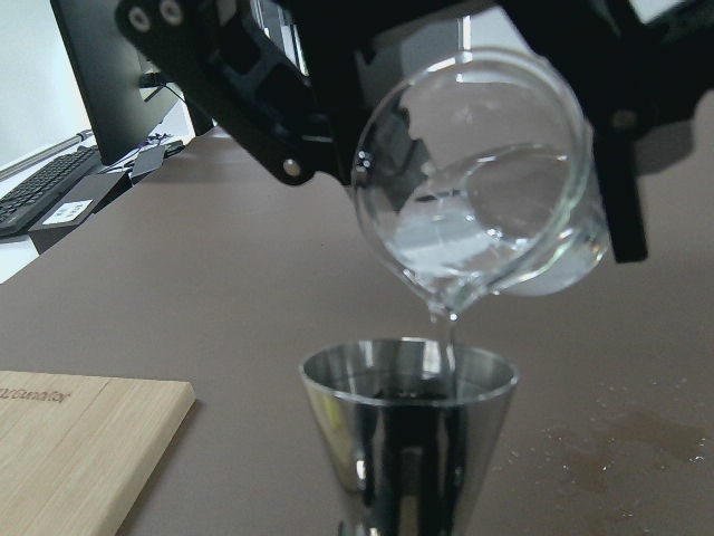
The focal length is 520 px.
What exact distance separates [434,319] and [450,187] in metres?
0.308

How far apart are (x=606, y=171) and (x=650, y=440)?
0.261m

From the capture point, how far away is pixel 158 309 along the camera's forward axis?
484 millimetres

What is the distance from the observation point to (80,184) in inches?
37.31

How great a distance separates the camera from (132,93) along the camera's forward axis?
0.887 m

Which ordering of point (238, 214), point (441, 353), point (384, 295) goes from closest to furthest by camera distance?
point (441, 353) < point (384, 295) < point (238, 214)

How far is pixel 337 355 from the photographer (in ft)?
0.433

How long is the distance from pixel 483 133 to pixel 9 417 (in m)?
0.388

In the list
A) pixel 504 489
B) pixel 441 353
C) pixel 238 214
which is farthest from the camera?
pixel 238 214

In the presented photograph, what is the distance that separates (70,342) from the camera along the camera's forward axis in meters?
0.456

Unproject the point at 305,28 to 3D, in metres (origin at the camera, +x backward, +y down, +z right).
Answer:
(-0.109, -0.051, -0.011)

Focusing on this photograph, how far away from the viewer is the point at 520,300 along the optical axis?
432 mm

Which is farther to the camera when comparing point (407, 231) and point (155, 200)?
point (155, 200)

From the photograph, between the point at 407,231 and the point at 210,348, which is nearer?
the point at 407,231

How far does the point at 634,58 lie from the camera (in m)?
0.094

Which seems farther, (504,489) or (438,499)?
(504,489)

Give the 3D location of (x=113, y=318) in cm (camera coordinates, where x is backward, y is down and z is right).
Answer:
(-48.0, 4.4, -22.6)

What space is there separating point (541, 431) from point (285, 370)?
0.185 m

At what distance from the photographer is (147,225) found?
0.656m

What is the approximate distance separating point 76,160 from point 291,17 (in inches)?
50.44

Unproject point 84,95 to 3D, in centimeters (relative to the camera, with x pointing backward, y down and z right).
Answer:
(-73.6, -24.9, -38.9)

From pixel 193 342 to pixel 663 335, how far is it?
1.198ft

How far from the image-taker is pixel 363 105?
0.374 ft
